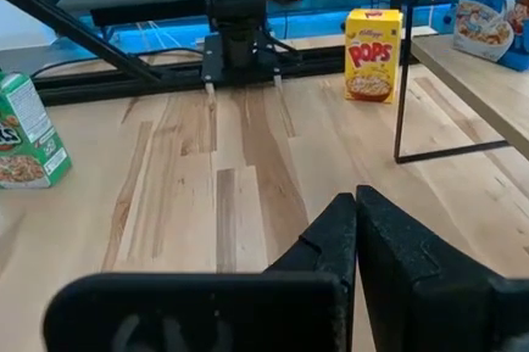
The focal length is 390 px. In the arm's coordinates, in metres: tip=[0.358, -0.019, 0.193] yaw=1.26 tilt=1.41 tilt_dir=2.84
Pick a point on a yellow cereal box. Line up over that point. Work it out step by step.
Yellow cereal box: pixel (373, 27)
Where the gripper would land: below the picture
Error right in the picture: about 0.055 m
Error up in the picture: about 0.435 m
Picture right, in the arm's axes = (cos(yaw), sin(yaw)) = (cos(1.26), sin(1.26)) = (0.306, 0.952)
Picture up, in the arm's axes = (-sin(yaw), cos(yaw)) = (-0.952, 0.306)
Move = error right * picture right + error up * picture up = 0.055 * (0.306, 0.952) + 0.435 * (-0.952, 0.306) = (-0.397, 0.185) m
Goal = tip + move = (0.358, -0.019) + (-0.397, 0.185) = (-0.039, 0.166) m
Length of the move = sqrt((-0.397)^2 + 0.185^2) = 0.438 m
Lined up to begin with (within 0.02 m)? 0.438 >= 0.02, so no
